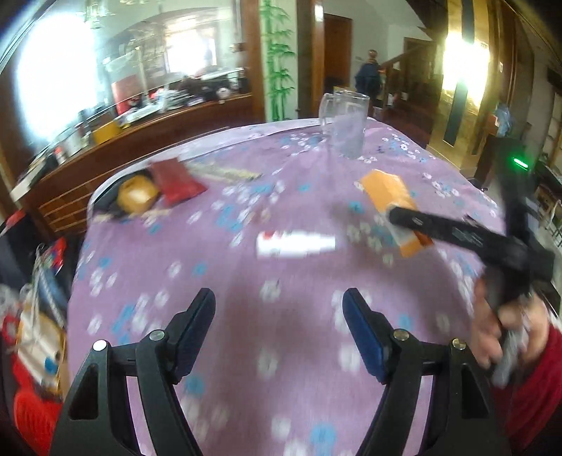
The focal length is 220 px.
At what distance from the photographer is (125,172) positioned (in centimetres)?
38.6

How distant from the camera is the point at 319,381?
0.168 meters

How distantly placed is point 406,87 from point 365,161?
3.297m

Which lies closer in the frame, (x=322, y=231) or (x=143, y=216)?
(x=322, y=231)

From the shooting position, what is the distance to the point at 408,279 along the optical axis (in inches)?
9.44

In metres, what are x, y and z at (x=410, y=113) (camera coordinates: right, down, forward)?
(1.875, -1.736, 2.305)

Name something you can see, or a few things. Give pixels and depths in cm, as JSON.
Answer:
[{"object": "table", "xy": [281, 351], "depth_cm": 19.2}]

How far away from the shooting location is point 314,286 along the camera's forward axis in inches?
9.55

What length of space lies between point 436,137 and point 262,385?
2.382 metres

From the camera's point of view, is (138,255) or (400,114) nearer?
(138,255)

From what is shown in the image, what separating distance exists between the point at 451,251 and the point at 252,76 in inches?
30.81

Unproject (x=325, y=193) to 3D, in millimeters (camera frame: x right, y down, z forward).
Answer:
(79, -70, 362)

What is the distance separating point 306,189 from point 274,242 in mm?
133

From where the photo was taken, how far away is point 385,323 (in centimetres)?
7.4

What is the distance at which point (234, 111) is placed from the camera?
0.658m

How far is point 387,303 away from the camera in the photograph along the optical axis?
0.220 meters

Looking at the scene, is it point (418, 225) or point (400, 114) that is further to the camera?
point (400, 114)

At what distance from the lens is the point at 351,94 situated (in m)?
0.368
